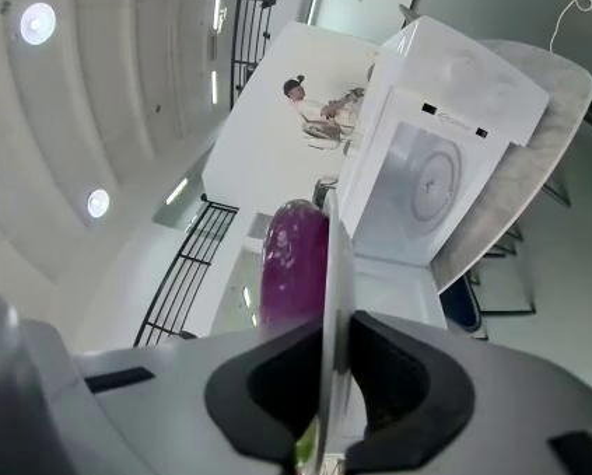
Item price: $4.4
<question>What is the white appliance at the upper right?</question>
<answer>It is a microwave.</answer>
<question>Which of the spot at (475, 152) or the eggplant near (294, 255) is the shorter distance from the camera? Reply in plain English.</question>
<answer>Weighing the spot at (475, 152) against the eggplant near (294, 255) for camera distance, the nearer is the eggplant near (294, 255).</answer>
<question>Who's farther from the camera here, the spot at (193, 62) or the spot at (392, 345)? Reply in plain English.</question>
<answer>Depth comparison of the spot at (193, 62) and the spot at (392, 345): the farther is the spot at (193, 62).</answer>
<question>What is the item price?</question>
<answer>The item price is $4.4.</answer>
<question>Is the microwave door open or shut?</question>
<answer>The microwave door is open.</answer>
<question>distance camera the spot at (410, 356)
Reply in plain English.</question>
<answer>The camera sees the spot at (410, 356) at a depth of 6.3 cm.</answer>
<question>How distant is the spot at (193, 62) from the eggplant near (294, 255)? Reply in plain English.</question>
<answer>The eggplant near (294, 255) and the spot at (193, 62) sit about 617.5 cm from each other.</answer>
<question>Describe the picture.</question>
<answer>A robot gripper holds a white plate beside a shiny purple eggplant, with an open white microwave on a table and a person seated in the background of a bright room.</answer>
